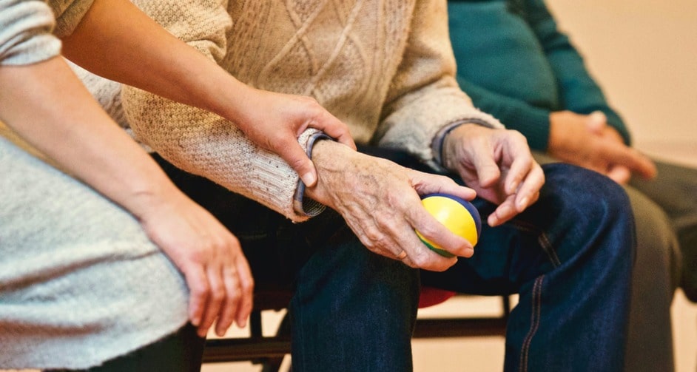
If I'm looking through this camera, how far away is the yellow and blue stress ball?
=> about 0.946 metres
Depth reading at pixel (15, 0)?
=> about 0.837 metres
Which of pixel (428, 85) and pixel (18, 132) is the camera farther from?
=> pixel (428, 85)
